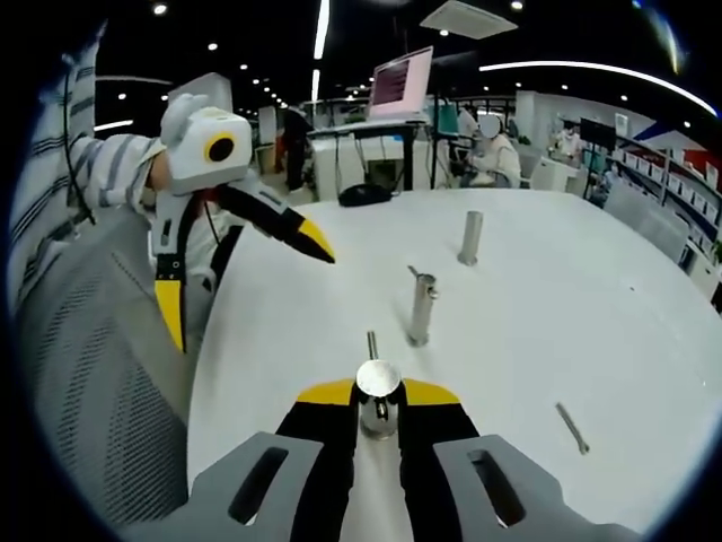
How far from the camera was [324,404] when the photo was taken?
8.3 cm

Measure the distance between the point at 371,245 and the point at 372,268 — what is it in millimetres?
56

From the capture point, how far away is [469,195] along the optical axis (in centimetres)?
53.1

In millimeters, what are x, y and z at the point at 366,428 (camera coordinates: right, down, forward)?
(-5, 99, 133)

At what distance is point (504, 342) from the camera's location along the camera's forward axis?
18.2 centimetres

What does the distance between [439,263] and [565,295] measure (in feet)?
0.567

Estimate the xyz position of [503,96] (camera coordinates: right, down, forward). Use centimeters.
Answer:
(302.4, -414.6, 374.9)

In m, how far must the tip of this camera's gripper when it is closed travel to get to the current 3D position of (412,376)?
0.048

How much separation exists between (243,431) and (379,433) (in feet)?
0.314

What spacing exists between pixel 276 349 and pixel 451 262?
223mm

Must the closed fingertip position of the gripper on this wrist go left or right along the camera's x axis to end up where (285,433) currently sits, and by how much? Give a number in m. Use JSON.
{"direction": "left", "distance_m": 0.032}

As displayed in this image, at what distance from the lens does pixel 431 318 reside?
213 millimetres

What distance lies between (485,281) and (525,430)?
6.85 inches

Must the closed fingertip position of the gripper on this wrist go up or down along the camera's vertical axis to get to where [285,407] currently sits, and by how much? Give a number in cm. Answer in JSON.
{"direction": "down", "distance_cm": 3.2}

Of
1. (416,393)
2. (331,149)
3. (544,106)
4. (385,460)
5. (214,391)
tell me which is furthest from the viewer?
(544,106)

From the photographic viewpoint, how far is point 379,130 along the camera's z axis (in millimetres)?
566

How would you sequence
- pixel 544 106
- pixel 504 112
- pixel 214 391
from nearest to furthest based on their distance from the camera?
pixel 214 391 < pixel 544 106 < pixel 504 112

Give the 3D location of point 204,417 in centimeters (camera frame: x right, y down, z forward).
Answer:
(-13.0, 10.9, 12.6)

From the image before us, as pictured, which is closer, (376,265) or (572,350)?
(572,350)

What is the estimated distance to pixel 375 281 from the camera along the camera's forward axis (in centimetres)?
26.2

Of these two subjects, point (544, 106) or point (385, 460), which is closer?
point (385, 460)

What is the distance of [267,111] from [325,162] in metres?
4.174

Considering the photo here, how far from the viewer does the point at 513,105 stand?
3.699 metres

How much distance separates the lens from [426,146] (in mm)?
1757

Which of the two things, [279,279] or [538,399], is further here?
[279,279]

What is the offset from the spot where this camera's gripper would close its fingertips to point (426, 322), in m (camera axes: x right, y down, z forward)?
(0.037, -0.027, 0.049)

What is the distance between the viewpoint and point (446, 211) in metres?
0.436
